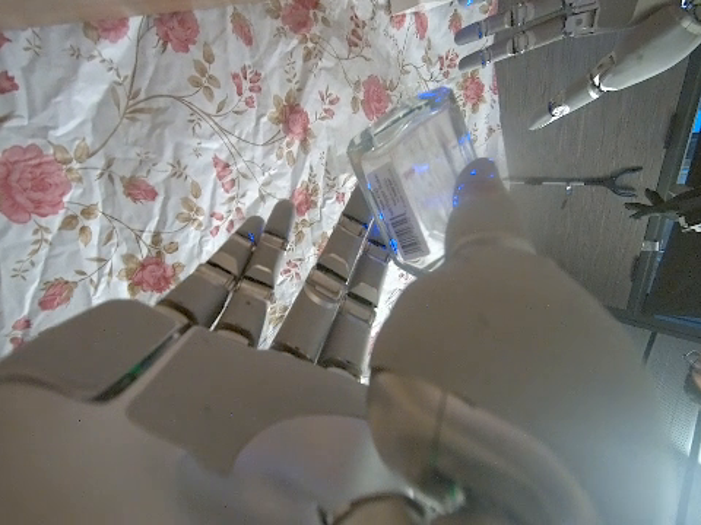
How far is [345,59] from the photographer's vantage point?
621mm

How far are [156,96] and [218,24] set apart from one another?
13.8 centimetres

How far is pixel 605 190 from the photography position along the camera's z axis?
5.492 feet

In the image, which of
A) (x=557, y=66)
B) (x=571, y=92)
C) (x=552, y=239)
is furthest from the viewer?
(x=552, y=239)

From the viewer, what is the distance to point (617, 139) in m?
1.639

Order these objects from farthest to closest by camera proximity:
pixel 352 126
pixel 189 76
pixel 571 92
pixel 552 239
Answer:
1. pixel 552 239
2. pixel 352 126
3. pixel 189 76
4. pixel 571 92

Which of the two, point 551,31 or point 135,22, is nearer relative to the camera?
point 551,31

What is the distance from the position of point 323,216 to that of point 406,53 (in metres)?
0.412

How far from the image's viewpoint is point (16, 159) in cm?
33.4

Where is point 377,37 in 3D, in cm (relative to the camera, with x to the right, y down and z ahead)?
(5.0, -42.6, 69.3)

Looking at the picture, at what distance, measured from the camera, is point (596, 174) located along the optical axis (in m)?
1.688

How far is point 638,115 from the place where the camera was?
1.641 meters

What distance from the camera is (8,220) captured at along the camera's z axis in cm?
33.6

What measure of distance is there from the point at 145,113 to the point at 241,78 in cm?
15.6

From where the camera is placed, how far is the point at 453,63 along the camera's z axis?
860 mm

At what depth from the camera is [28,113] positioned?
336 mm

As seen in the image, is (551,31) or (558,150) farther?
(558,150)

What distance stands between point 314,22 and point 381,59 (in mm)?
181

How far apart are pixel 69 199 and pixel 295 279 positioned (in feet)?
1.233

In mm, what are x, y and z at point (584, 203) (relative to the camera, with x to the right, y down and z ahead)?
(1118, -260, 1743)

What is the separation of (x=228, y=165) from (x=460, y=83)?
2.164 feet

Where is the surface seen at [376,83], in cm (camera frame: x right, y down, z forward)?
(4.7, -33.4, 68.1)

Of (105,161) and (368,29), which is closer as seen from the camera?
(105,161)
